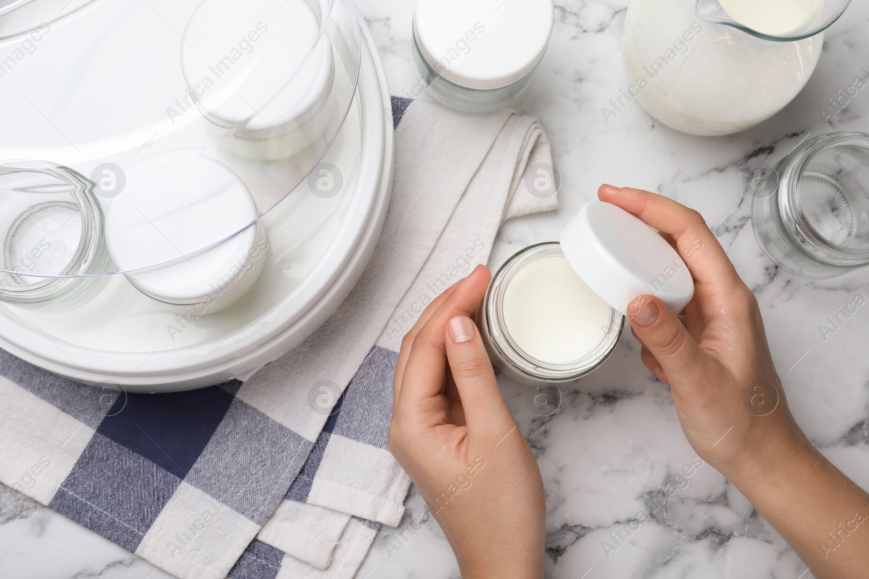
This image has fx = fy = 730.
Grasp planning: width of the glass jar rim located at (510, 344) in m?
0.066 meters
